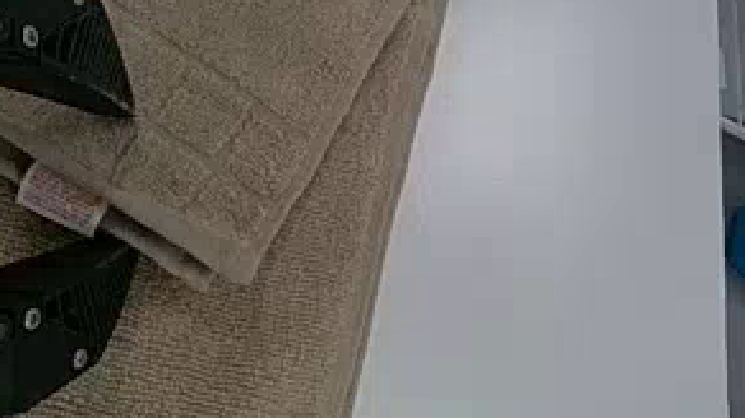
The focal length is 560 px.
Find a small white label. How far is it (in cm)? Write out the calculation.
Pixel: (49, 194)
Edges: (51, 220), (71, 181)
Apparent size = sqrt((71 - 51)**2 + (220 - 181)**2) = 44 px
Physical size ~ 1.4 cm
Distance from the camera = focal length * physical size / apparent size = 560 * 1.4 / 44 = 17.8 cm
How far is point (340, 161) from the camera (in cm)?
22.9
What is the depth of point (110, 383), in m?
0.179
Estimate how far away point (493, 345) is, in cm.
25.0
